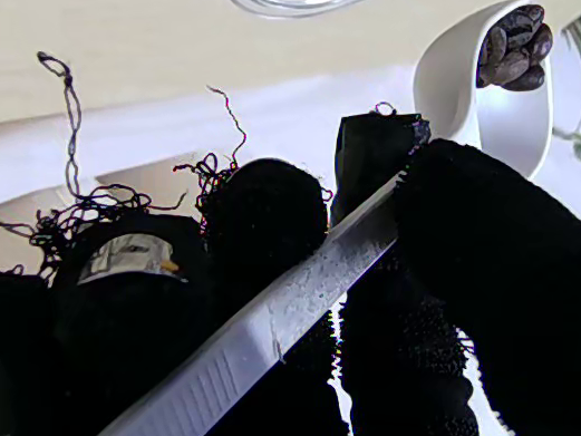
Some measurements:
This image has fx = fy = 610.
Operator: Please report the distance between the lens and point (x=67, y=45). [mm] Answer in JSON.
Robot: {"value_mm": 404}
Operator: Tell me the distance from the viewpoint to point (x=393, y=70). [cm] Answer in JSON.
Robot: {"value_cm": 70.8}
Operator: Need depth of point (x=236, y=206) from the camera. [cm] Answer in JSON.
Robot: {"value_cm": 9.5}
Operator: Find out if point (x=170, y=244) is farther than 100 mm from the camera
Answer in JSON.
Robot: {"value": false}
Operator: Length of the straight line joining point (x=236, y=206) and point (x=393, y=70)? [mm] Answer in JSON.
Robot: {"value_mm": 650}
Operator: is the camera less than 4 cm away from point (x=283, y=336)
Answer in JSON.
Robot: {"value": false}
